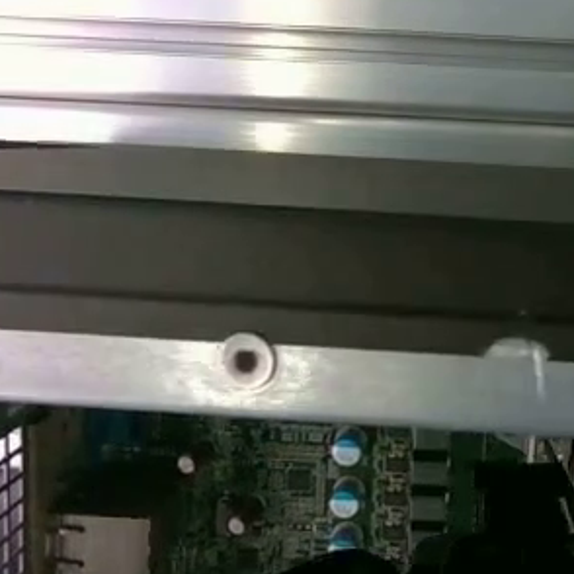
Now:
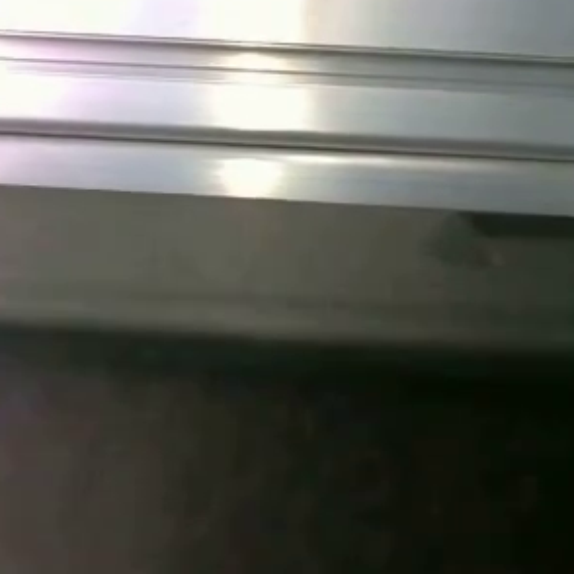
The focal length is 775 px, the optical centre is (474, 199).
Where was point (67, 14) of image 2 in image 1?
[366, 14]
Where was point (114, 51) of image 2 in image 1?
[402, 44]
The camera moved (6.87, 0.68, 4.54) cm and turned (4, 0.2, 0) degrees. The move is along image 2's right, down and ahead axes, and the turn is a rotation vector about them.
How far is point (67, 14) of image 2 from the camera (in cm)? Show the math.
In image 1: (366, 14)
Lens distortion: small
Corrected for the turn = (366, 14) rotated by (-4, -0.2, 0) degrees = (365, 70)
Parallax in x = 365 - 67 = 298 px
Pixels from centre = 365 - 474 = -109 px
Depth = (focal length * move right - pixels from centre * move ahead) / parallax = (775 * 6.87 - (-109) * 4.54) / 298 = (5324.25 - (-494.86)) / 298 = 5819.11 / 298 = 19.5 cm
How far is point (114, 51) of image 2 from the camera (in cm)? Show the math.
In image 1: (402, 44)
Lens distortion: small
Corrected for the turn = (402, 44) rotated by (-4, -0.2, 0) degrees = (400, 100)
Parallax in x = 400 - 114 = 286 px
Pixels from centre = 400 - 474 = -74 px
Depth = (focal length * move right - pixels from centre * move ahead) / parallax = (775 * 6.87 - (-74) * 4.54) / 286 = (5324.25 - (-335.96)) / 286 = 5660.21 / 286 = 19.8 cm
